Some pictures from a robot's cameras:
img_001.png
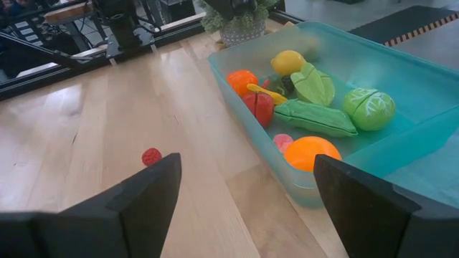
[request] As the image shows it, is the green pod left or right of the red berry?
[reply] right
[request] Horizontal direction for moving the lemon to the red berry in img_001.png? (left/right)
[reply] left
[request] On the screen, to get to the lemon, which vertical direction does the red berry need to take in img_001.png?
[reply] up
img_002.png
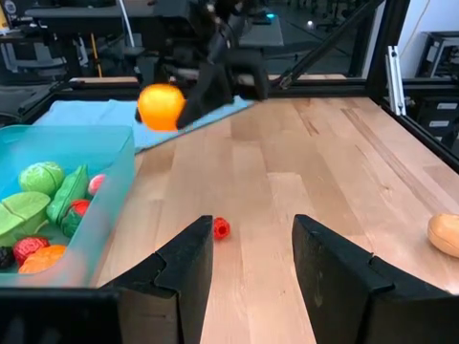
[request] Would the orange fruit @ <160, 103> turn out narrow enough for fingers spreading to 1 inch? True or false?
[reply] false
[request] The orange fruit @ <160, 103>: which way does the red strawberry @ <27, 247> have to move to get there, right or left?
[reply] right
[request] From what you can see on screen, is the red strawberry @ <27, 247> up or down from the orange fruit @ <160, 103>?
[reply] down
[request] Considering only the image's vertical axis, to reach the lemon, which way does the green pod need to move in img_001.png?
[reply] up
